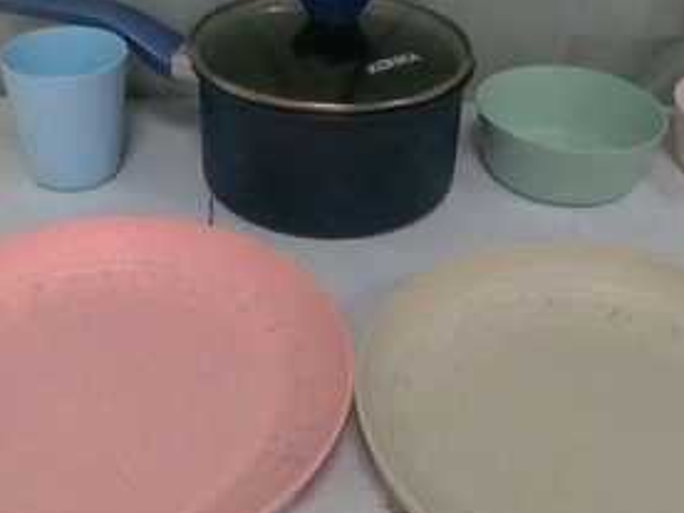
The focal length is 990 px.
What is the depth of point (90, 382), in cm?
47.0
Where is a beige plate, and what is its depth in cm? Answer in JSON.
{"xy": [576, 402], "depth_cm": 45.6}
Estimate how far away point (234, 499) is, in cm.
40.4
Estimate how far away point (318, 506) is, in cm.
41.2
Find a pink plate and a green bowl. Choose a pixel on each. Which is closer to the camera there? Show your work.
Pink plate: pixel (162, 365), depth ≈ 48.6 cm
Green bowl: pixel (598, 130), depth ≈ 66.2 cm
Compare the depths: 48.6 < 66.2
Closer to the camera: pink plate
